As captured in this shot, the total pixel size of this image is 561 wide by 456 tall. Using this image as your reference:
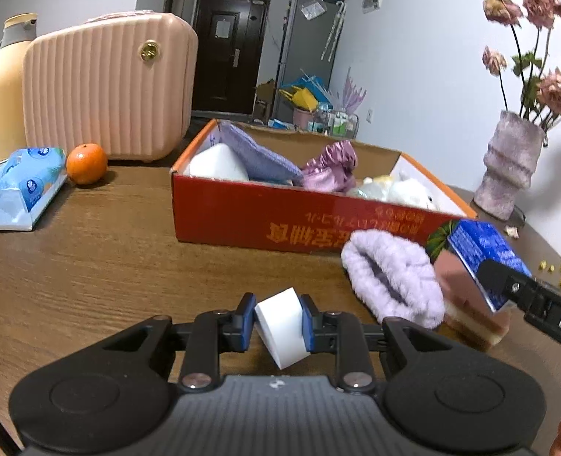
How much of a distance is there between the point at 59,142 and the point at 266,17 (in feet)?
14.861

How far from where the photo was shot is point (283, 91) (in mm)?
2495

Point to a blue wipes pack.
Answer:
(22,185)

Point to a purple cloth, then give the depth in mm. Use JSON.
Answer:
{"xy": [258, 158], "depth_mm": 262}

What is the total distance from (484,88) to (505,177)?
0.551 m

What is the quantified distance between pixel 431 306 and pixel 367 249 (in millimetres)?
72

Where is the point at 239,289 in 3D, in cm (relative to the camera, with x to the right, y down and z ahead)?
(-3.3, 5.0, 21.8)

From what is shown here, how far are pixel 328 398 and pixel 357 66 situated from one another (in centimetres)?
238.2

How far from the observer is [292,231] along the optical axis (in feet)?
0.825

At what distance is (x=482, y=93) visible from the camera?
0.726 m

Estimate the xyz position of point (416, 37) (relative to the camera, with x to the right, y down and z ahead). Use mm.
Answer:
(740, -1039, 1097)

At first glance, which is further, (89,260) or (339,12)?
(339,12)

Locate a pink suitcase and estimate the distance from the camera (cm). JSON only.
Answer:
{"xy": [107, 86], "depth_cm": 30.1}

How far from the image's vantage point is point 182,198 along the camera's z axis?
224 millimetres

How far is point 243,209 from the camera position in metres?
0.234

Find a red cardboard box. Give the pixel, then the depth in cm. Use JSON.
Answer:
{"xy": [280, 215], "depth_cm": 24.0}

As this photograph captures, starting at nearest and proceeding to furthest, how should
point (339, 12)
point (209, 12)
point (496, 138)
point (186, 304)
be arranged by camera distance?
1. point (186, 304)
2. point (496, 138)
3. point (339, 12)
4. point (209, 12)

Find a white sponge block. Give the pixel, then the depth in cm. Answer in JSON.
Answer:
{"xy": [281, 324], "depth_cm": 12.0}

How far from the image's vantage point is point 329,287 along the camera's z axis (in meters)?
0.237

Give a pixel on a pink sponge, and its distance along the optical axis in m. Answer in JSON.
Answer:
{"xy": [467, 311], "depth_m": 0.194}

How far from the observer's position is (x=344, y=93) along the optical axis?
2180mm

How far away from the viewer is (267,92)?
3771 millimetres

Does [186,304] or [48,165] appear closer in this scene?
[186,304]
